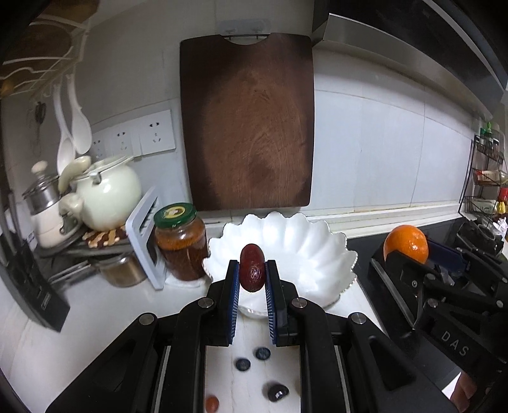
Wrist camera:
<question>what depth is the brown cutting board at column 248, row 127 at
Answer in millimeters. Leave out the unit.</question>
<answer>356</answer>
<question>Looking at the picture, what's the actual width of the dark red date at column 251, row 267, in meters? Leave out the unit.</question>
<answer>0.016</answer>
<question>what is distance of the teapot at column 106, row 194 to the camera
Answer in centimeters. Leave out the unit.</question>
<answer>28.1</answer>
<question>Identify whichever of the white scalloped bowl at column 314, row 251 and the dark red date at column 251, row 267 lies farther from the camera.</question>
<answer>white scalloped bowl</answer>
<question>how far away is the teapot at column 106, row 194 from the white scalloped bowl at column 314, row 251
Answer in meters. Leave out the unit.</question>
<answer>0.443</answer>
